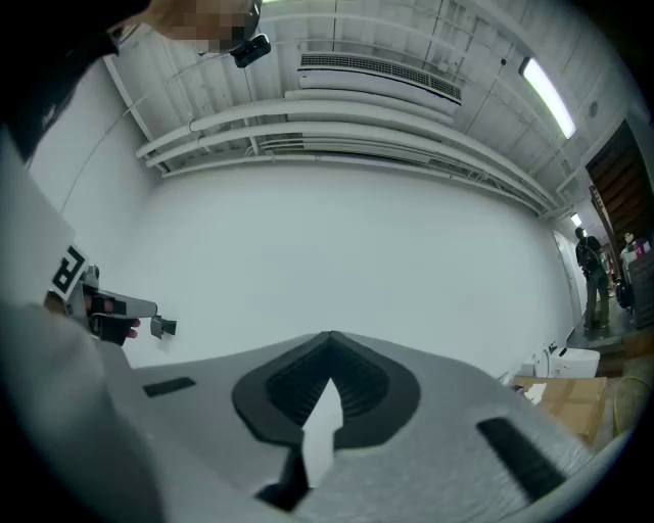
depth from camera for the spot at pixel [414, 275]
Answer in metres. 0.933 metres.
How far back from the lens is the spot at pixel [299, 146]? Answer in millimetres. Close to 1249 millimetres.
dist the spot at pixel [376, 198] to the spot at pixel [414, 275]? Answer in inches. Close to 26.5 inches.
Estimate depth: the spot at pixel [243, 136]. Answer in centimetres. That's 100.4 centimetres.
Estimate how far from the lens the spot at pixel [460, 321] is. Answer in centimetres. About 81.2 centimetres from the camera.
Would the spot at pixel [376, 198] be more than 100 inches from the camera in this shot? no
